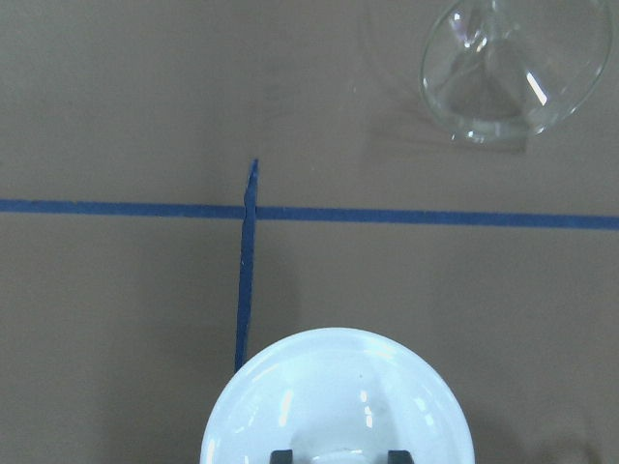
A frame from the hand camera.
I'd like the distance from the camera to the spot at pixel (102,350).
I'd say 32.3 cm.
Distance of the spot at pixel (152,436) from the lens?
I'd say 31.4 cm.
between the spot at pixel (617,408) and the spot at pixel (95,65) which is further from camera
The spot at pixel (95,65), by depth.
